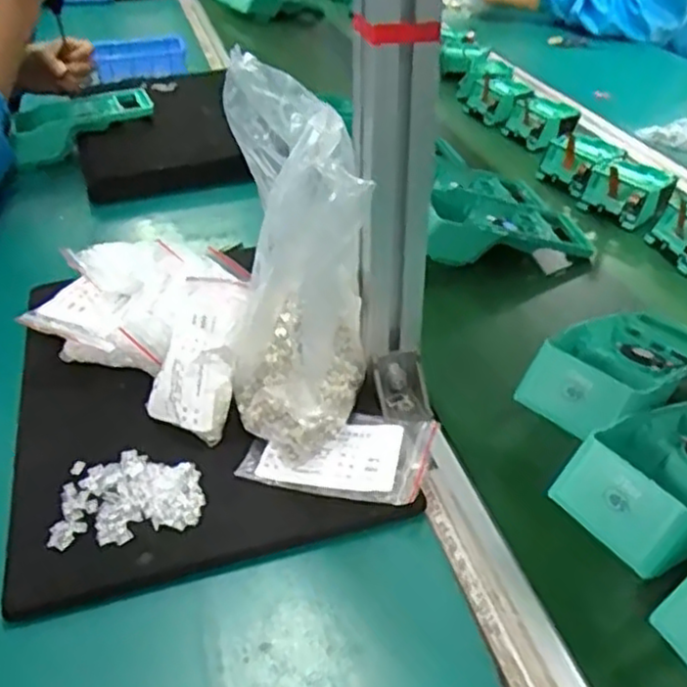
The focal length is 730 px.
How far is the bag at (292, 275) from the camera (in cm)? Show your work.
Endpoints: (292, 77), (305, 457)
True size: about 24.6 cm
Size in pixels = sqrt((305 - 292)^2 + (457 - 77)^2) = 380 px
Depth = focal length * true size / size in pixels = 730 * 24.6 / 380 = 47.3 cm
